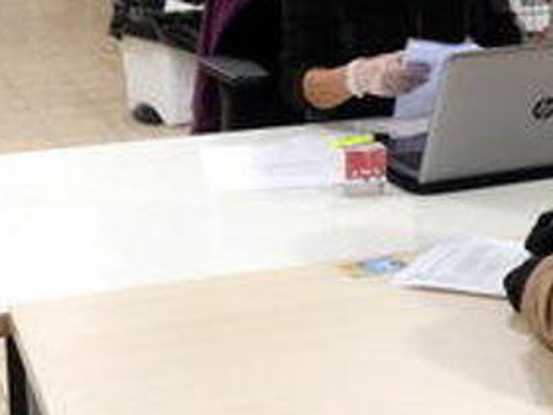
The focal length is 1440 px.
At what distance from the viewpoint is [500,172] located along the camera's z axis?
2426 mm

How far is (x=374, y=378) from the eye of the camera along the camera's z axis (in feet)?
5.42

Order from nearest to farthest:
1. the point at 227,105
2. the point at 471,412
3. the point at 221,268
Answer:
the point at 471,412, the point at 221,268, the point at 227,105

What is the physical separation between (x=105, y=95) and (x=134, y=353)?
5145mm

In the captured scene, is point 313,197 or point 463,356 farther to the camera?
point 313,197

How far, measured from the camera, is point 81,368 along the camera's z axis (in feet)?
5.59

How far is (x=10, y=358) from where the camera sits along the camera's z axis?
93.7 inches

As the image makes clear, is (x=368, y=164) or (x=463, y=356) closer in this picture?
(x=463, y=356)

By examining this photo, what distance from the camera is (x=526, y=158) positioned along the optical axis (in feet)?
7.96

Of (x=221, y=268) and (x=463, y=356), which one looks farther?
(x=221, y=268)

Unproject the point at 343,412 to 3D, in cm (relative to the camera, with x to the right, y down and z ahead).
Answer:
(7, 22, 157)

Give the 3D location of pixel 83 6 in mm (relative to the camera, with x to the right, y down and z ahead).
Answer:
(-1220, -1279, 9274)

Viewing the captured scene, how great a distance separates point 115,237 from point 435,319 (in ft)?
1.92

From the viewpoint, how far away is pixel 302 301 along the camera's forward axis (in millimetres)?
1898

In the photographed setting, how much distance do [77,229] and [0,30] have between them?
6550 mm

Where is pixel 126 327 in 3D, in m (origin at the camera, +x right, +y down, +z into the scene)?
(-0.18, 0.15, 1.82)

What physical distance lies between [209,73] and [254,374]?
5.77 ft

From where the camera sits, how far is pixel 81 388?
1.65 meters

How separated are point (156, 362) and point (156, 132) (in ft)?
14.6

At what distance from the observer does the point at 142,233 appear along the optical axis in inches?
87.2

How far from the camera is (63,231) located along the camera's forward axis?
7.32ft

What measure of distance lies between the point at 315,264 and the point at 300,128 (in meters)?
0.84

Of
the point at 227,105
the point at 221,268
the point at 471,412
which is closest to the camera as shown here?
the point at 471,412
